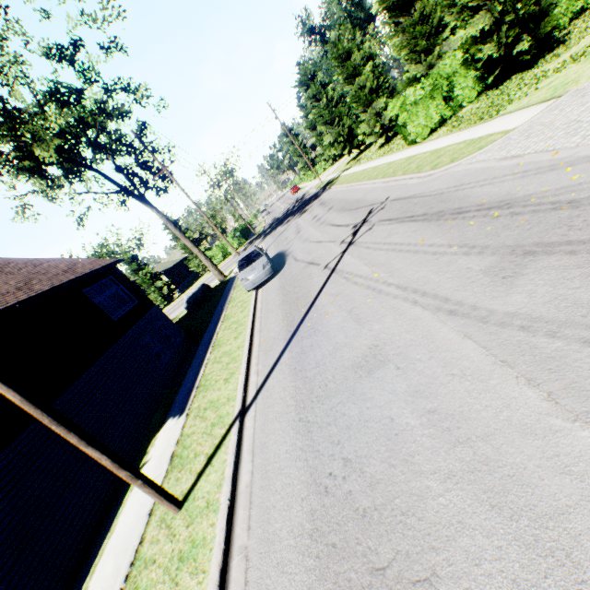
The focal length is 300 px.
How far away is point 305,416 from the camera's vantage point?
5.18 m

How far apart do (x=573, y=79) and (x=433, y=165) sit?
4497 mm

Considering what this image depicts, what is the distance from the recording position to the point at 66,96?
18656mm

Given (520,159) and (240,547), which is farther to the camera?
(520,159)

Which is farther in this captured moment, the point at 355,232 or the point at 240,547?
the point at 355,232

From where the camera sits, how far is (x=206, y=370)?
10.2 meters

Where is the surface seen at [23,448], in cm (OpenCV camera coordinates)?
(-779, 440, 846)

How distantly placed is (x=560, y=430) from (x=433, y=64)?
89.2 ft

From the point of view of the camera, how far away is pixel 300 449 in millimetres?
4656

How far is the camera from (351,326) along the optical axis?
256 inches

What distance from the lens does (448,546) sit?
2.60 m

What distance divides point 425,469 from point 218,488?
3527 mm

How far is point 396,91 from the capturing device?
133 ft

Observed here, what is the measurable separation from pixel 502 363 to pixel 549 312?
0.93 m

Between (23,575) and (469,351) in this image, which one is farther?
(23,575)

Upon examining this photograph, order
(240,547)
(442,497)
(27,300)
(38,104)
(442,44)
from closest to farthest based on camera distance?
1. (442,497)
2. (240,547)
3. (27,300)
4. (38,104)
5. (442,44)

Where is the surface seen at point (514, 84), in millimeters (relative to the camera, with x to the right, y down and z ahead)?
(10341, -9908, 13875)

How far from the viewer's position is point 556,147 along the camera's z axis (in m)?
6.79

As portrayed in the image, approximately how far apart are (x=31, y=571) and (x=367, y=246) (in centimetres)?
1227

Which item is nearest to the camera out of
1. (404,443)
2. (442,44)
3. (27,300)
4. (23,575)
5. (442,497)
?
(442,497)

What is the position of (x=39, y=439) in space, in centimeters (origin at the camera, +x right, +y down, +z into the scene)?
(-774, 437, 893)

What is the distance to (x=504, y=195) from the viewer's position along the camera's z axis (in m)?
6.60

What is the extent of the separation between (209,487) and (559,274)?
6.40 metres
